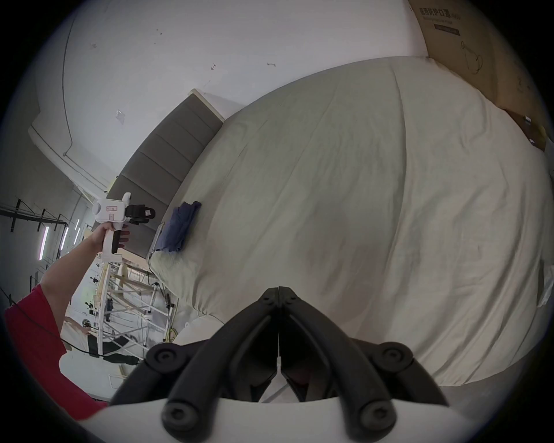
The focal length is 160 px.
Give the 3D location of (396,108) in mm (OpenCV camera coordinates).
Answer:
(279, -265, 255)

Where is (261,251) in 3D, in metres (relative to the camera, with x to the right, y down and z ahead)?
(-0.027, 0.052, 0.283)

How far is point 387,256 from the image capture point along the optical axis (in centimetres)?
17.0

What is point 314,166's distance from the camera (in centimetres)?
30.7

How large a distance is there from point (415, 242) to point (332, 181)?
0.167m

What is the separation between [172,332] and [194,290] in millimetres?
1221

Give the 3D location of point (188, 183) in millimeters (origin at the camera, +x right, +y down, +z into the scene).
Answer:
(-457, -197, 751)

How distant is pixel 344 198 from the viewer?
0.788 feet

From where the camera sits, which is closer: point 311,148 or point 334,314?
point 334,314

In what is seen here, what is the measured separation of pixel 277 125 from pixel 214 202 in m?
0.328

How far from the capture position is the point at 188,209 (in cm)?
48.8

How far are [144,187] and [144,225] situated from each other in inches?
7.81

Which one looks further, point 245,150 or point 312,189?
point 245,150

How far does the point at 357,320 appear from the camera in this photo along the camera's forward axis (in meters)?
0.156

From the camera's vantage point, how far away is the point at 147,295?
1.551 meters

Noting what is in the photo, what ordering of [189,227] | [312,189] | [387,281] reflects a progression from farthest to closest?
[189,227] > [312,189] > [387,281]

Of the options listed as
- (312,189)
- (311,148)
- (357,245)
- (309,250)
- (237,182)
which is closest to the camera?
(357,245)

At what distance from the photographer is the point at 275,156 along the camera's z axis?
401 mm

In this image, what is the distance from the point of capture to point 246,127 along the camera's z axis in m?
0.660

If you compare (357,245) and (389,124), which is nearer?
(357,245)

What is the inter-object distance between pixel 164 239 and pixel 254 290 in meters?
0.388

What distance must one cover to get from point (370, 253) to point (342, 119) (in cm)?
33.0

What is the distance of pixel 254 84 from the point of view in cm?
82.3
